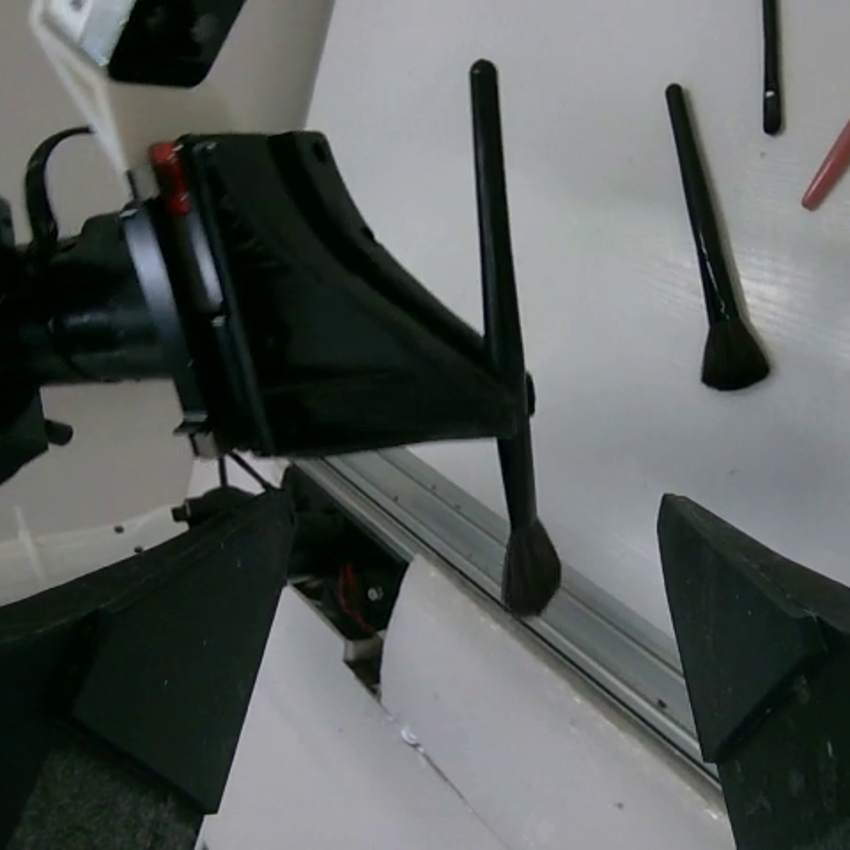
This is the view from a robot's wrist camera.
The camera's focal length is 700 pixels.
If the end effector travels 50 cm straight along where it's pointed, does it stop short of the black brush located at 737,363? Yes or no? No.
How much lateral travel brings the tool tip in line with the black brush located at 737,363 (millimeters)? Right 137 mm.
